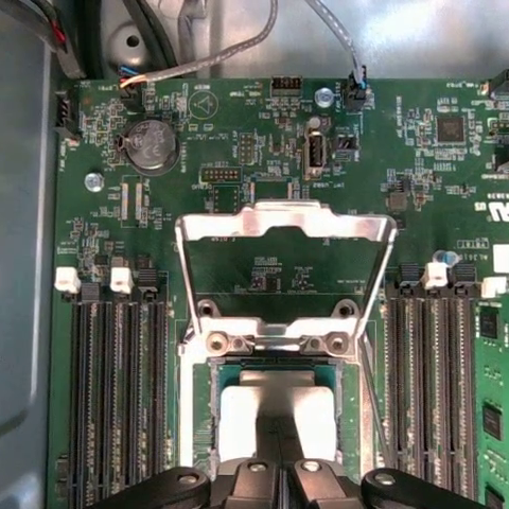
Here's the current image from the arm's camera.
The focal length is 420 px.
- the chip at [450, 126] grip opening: 1.1 centimeters
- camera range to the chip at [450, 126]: 17.1 centimeters
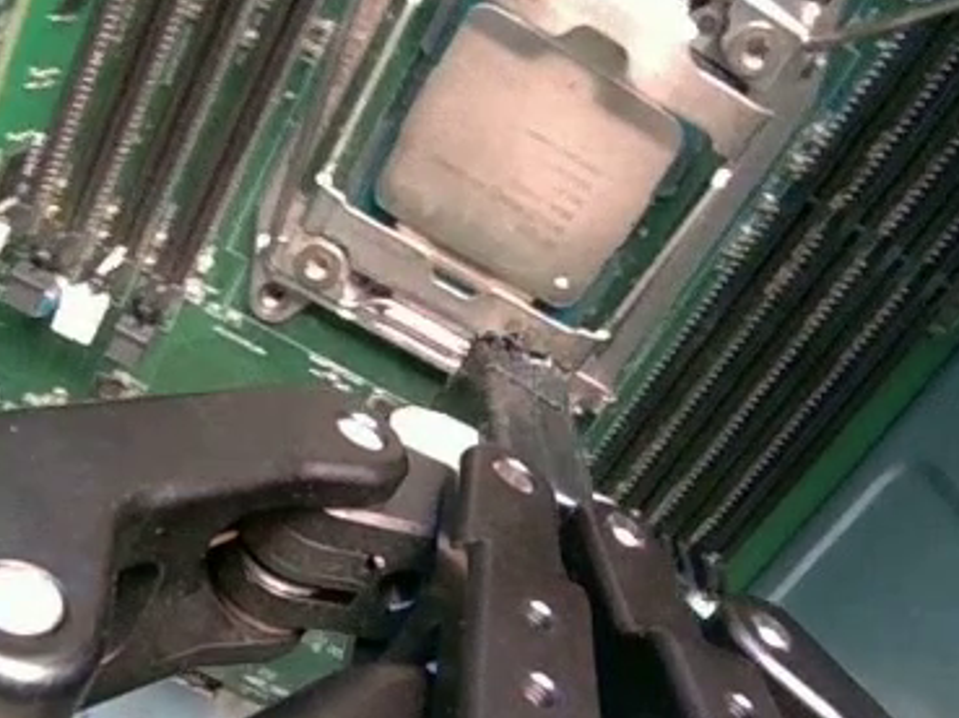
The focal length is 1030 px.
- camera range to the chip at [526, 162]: 17.7 centimeters
